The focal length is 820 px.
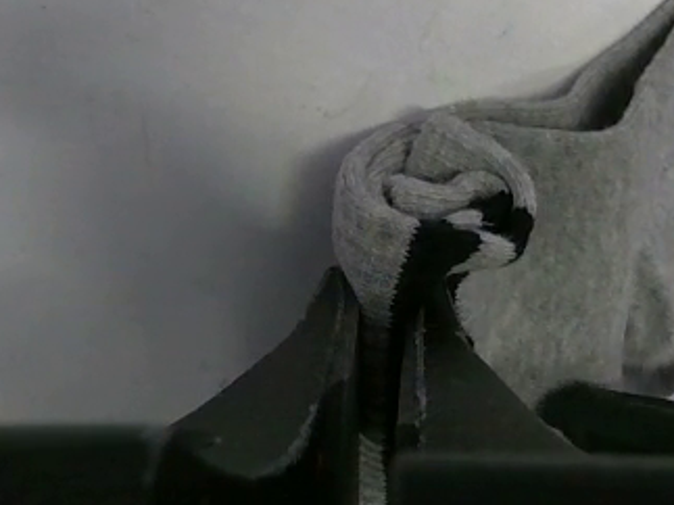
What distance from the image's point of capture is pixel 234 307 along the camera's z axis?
0.506 feet

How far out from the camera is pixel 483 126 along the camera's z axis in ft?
0.519

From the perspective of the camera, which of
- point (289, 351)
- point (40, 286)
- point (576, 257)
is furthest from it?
point (576, 257)

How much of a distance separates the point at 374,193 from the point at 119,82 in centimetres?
4.4

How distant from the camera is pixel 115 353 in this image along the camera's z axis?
0.480 feet

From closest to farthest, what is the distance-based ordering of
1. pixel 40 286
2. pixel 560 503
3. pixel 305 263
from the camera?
pixel 560 503 → pixel 40 286 → pixel 305 263

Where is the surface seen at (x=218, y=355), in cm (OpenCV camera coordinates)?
(-2.2, 1.9, 15.7)

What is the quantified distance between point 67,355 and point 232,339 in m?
0.029

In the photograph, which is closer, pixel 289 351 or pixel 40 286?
pixel 289 351

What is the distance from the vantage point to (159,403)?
0.509ft

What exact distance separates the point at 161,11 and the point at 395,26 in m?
0.043

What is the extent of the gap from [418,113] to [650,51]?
6.4 cm

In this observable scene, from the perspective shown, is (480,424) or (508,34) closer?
(480,424)

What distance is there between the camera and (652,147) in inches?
7.33

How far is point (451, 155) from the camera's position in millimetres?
145

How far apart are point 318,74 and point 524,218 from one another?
0.044 meters

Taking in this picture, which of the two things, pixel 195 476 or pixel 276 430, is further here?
pixel 276 430

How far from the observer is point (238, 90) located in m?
0.137

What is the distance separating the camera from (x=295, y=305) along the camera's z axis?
161 millimetres

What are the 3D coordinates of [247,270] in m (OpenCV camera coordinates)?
(-0.016, 0.003, 0.152)

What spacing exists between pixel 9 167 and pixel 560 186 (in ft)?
0.350

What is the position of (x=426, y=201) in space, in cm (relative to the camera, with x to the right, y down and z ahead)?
(1.5, -0.9, 13.7)

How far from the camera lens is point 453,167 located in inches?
5.72
